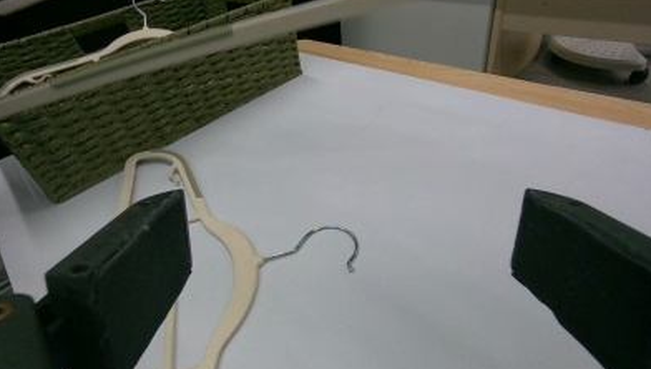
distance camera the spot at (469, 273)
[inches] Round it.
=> 10 in
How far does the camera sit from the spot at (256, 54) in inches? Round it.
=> 19 in
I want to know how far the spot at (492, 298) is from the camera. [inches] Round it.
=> 9 in
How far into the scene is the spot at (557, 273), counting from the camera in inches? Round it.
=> 3 in
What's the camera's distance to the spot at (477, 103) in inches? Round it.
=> 17 in
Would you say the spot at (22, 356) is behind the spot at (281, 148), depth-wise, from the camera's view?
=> no
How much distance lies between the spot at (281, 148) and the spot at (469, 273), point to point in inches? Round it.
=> 9 in
